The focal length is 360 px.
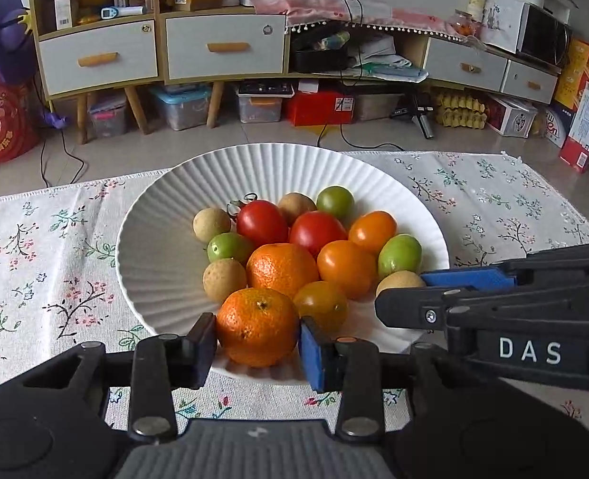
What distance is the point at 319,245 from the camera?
22.1 centimetres

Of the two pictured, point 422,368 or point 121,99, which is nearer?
point 422,368

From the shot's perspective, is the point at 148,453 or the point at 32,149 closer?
the point at 148,453

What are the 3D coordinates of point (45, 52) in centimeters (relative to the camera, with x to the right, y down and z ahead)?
(-70.8, -55.4, 73.4)

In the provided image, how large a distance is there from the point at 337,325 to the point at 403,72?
1.187 m

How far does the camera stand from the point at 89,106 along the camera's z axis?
3.122 ft

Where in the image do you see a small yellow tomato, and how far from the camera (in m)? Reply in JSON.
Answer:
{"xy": [322, 304], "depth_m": 0.172}

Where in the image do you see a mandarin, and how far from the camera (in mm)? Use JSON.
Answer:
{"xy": [257, 326], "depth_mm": 137}

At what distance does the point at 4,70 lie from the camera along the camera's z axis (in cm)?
72.3

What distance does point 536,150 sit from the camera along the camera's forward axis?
4.757 ft

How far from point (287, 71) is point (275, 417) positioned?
42.49 inches

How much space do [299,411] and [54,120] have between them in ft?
3.862

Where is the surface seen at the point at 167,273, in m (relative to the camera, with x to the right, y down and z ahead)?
(-0.075, 0.021, 0.201)

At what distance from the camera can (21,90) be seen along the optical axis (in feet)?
2.776

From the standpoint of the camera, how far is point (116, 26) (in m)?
0.775

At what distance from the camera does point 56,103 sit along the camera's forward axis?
905 millimetres

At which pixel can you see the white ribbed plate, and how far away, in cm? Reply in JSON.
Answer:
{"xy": [154, 259], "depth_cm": 20.3}

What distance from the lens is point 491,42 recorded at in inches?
49.44

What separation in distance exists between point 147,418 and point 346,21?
1.190 m

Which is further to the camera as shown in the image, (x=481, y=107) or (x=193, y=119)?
(x=481, y=107)
